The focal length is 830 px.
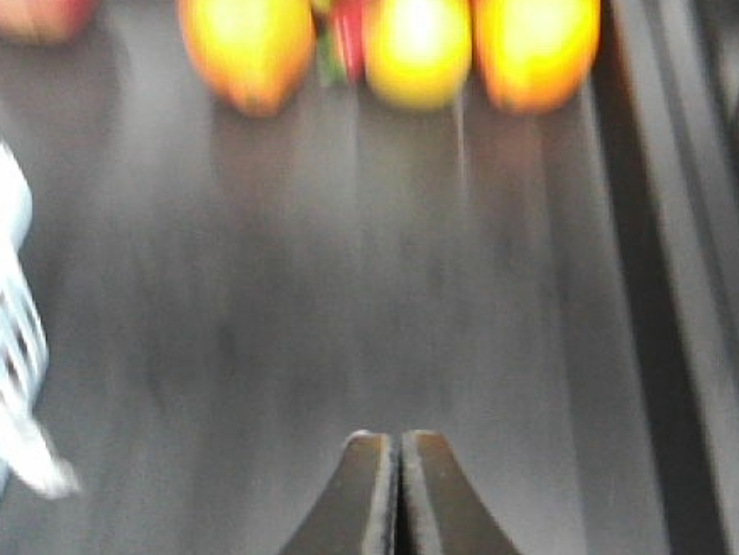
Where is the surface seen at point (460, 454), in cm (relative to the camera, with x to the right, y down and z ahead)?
(5.2, 10.0, 47.4)

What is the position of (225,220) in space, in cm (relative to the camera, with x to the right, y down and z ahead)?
(-9.6, -3.8, 57.0)

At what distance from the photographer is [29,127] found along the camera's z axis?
0.617m

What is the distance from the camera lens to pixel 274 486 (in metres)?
0.459

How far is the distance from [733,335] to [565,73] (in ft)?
0.811

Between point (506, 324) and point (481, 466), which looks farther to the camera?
point (506, 324)

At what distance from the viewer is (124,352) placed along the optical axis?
19.91 inches

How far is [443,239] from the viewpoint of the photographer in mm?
567

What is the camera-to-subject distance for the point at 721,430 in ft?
1.384

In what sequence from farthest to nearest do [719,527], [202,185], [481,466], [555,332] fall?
[202,185], [555,332], [481,466], [719,527]

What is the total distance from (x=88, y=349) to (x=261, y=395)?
0.353ft

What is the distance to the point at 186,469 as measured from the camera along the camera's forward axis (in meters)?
0.463

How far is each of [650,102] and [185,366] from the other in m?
0.345

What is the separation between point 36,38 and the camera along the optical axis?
676 mm

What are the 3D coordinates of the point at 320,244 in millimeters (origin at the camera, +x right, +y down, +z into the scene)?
(-32, -22, 560)

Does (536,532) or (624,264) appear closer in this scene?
(536,532)

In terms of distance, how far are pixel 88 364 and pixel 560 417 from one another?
27.8 cm

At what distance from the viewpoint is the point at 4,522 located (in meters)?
0.443

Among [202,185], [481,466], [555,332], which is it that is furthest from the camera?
[202,185]

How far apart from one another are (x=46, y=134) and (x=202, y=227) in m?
0.145

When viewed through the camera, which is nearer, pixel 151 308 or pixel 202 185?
pixel 151 308

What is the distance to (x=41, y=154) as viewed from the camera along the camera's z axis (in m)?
0.601

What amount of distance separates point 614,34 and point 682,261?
0.714ft
